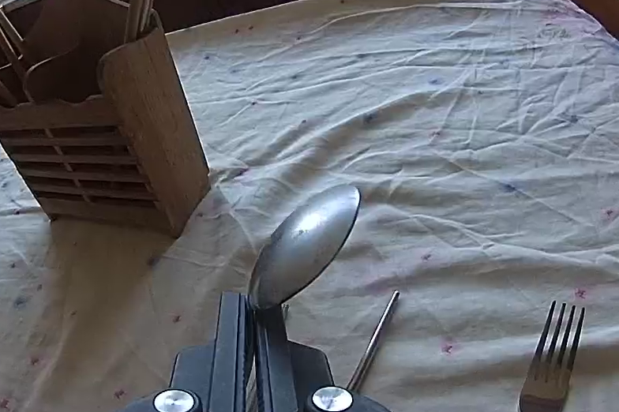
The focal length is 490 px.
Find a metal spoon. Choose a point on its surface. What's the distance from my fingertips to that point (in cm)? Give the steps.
Where the fingertips would meet: at (247, 313), depth ≈ 12.9 cm
Metal spoon: at (305, 246), depth ≈ 10.4 cm
Forward = object depth - fingertip depth = 10.4 - 12.9 = -2.5 cm
Right of the fingertips ≈ 1.2 cm
Down from the fingertips ≈ -2.2 cm
Distance = sqrt(forward^2 + right^2 + down^2) = sqrt((-2.5)^2 + 1.2^2 + (-2.2)^2) = 3.5 cm
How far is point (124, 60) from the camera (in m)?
0.284
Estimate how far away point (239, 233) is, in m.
0.320
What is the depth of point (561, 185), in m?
0.272
